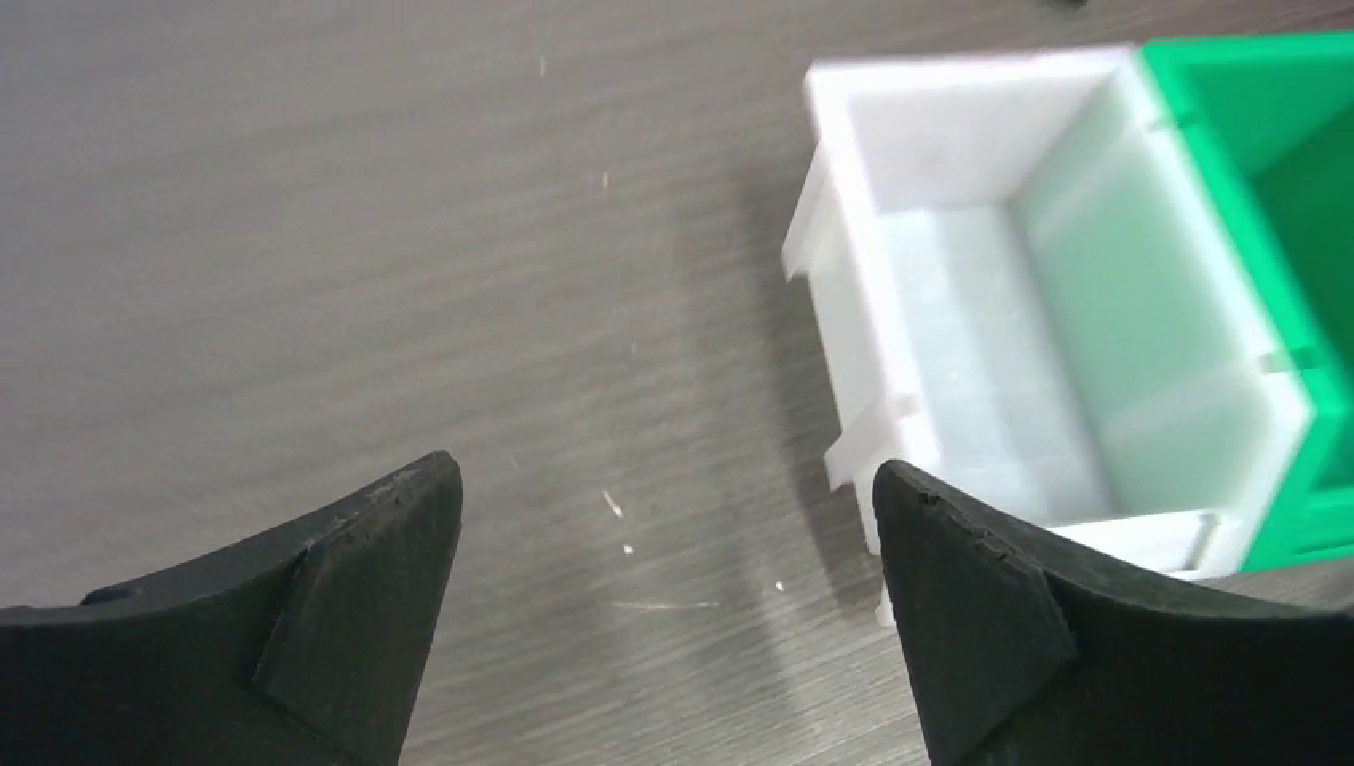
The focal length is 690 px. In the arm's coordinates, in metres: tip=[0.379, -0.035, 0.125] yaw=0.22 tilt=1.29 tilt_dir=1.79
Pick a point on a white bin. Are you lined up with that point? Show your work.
White bin: pixel (1051, 342)
Going straight down, the gripper lands at: (663, 559)
Gap right in the picture ≈ 0.160 m
Gap up in the picture ≈ 0.089 m
Picture right, in the arm's axes = (cos(yaw), sin(yaw)) = (cos(0.22), sin(0.22)) = (0.976, 0.218)
Picture up, in the arm's axes = (-sin(yaw), cos(yaw)) = (-0.218, 0.976)
Move = gap right × picture right + gap up × picture up = 0.160 × (0.976, 0.218) + 0.089 × (-0.218, 0.976) = (0.137, 0.122) m
Goal = tip + move = (0.379, -0.035) + (0.137, 0.122) = (0.516, 0.087) m
Distance to move = √(0.137² + 0.122²) = 0.183 m
Lined up (within 0.02 m)? 0.183 ≥ 0.02, so no
